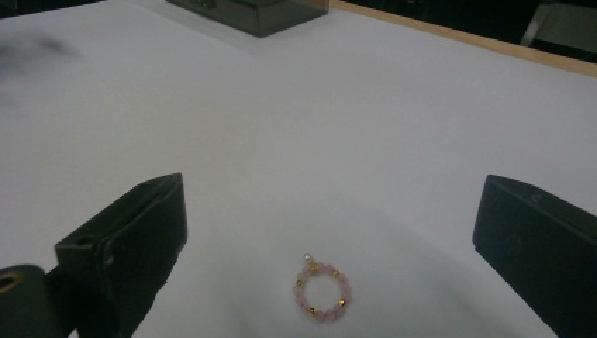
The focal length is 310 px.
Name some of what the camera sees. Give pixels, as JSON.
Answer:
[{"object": "bracelet", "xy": [321, 292]}]

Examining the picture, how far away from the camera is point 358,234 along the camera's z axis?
16.9cm

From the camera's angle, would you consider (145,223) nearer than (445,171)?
Yes

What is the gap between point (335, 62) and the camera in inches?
12.78

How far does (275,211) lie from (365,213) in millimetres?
53

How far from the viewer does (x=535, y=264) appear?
0.068m

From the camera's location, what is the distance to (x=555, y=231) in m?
0.063

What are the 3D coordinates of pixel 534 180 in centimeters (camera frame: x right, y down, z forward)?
(15.4, 0.8, 19.8)

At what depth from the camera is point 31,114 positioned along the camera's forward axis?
10.08 inches

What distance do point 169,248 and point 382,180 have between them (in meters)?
0.151

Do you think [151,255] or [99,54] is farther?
[99,54]

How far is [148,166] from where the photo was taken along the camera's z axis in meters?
0.208

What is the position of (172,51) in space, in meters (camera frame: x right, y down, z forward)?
(-0.143, -0.133, 0.346)

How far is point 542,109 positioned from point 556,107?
0.52 inches

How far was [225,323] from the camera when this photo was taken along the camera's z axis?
0.136 metres

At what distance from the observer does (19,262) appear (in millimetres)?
158

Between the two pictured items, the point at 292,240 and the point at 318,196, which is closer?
the point at 292,240
